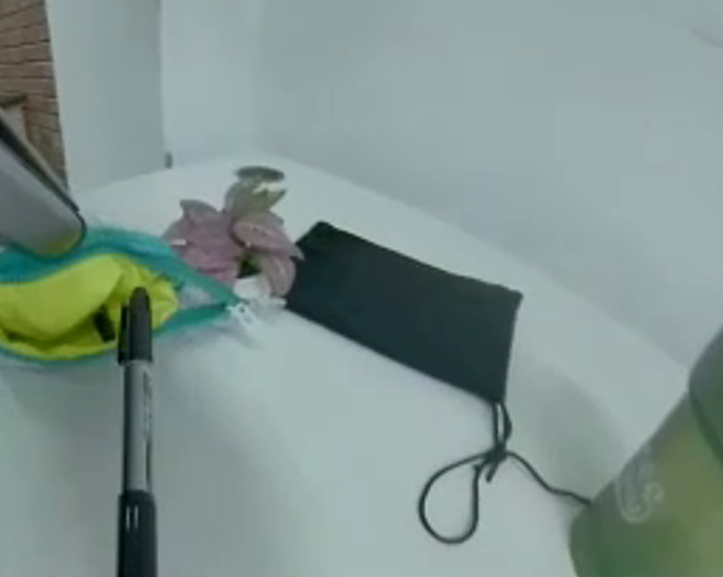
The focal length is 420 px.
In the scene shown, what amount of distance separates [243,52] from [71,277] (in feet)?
1.961

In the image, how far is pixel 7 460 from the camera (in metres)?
0.145

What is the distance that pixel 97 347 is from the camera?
18.7 centimetres

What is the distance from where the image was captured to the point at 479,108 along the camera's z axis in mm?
548

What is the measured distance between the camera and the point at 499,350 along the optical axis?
0.328 m

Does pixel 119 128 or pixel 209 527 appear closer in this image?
pixel 209 527

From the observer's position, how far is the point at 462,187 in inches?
23.17

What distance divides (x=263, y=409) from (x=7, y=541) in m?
0.152

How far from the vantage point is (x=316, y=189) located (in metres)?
0.555

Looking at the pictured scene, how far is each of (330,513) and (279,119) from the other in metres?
0.641

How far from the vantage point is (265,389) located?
244 millimetres

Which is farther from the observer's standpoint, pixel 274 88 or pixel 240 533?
pixel 274 88

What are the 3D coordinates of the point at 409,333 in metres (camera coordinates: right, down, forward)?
(0.034, 0.031, 0.324)

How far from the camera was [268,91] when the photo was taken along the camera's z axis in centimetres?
68.6

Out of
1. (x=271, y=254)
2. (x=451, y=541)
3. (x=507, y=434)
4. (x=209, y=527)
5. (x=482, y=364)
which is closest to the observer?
(x=209, y=527)

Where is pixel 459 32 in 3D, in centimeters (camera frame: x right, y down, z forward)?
(13.6, -30.0, 52.9)

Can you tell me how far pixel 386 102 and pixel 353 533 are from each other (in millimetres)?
551

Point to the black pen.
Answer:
[136,434]
